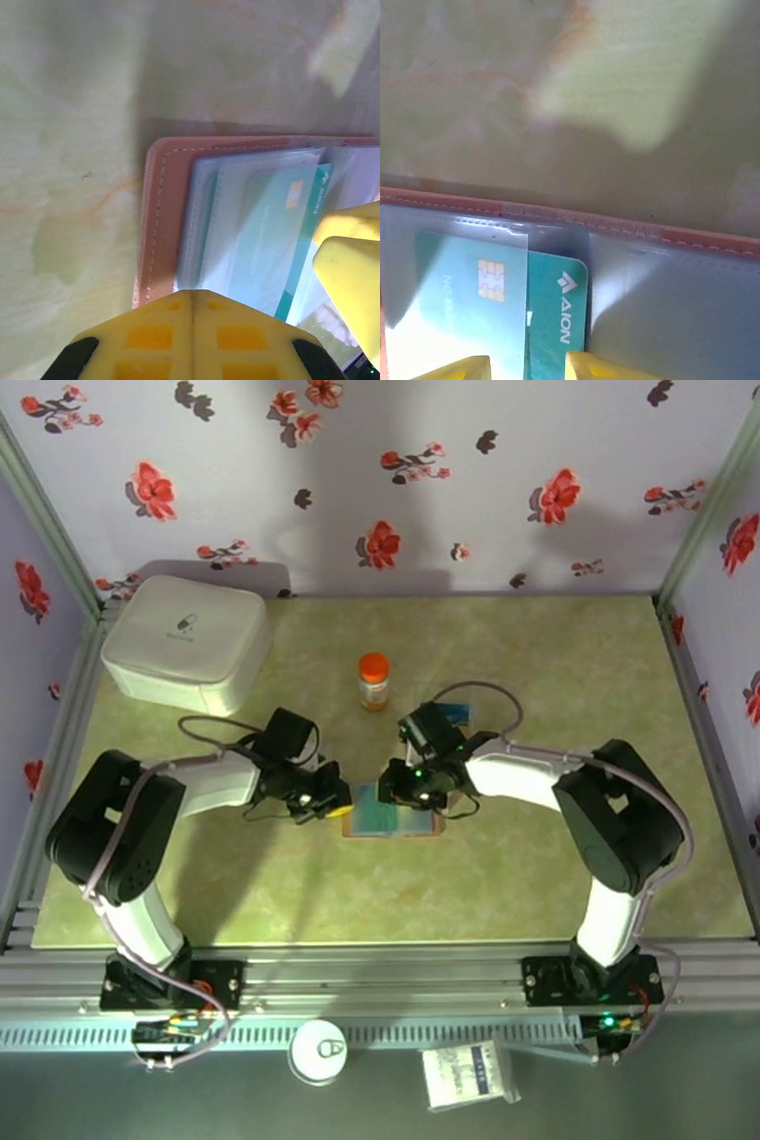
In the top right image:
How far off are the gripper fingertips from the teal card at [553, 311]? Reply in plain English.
Right now, the teal card at [553, 311] is 1.7 cm from the gripper tips.
